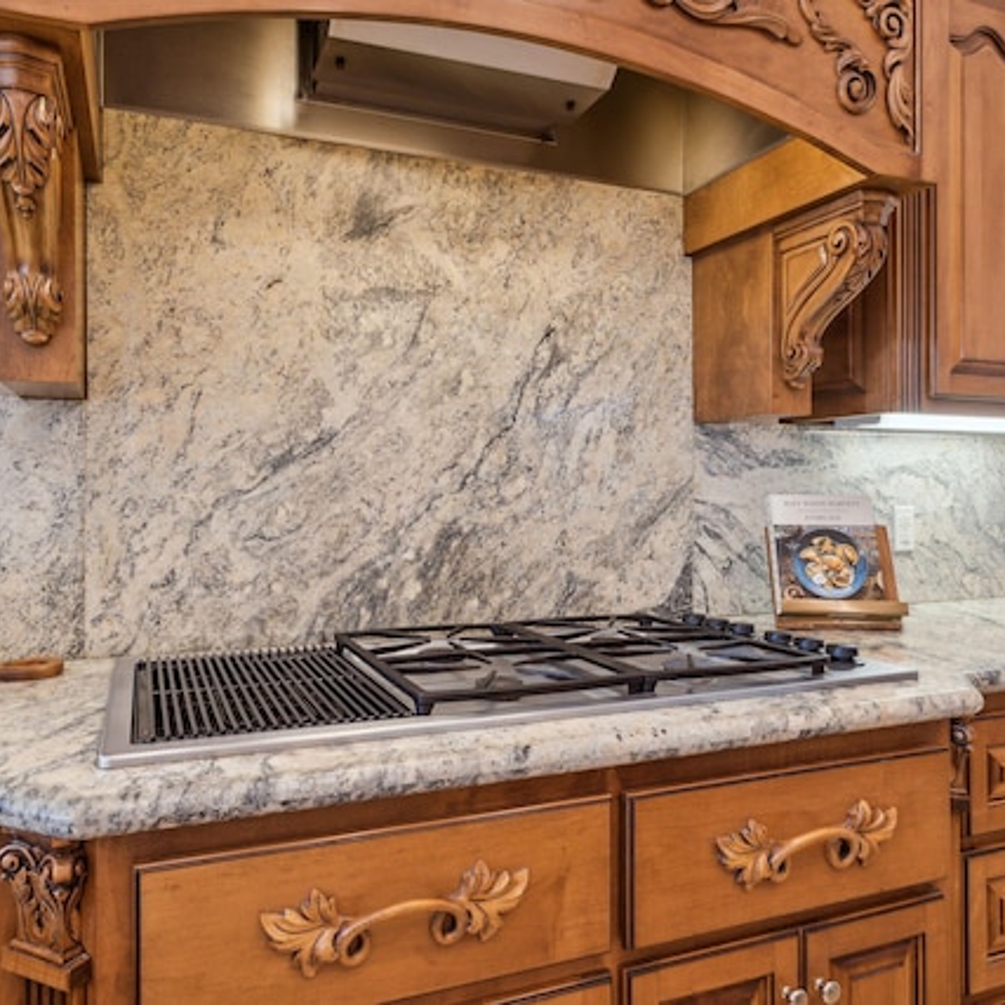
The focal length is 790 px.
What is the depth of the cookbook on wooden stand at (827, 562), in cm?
172.1
